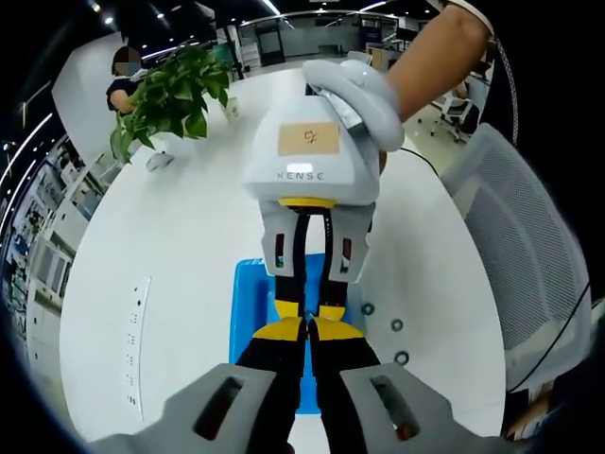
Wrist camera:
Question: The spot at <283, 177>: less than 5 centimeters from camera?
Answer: no

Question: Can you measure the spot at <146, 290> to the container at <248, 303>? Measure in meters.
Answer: 0.225

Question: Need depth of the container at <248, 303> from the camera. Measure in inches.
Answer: 8.6

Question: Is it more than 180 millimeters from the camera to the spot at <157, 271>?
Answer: yes

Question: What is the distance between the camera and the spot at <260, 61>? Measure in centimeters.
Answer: 456.5

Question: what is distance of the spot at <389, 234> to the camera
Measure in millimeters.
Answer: 278

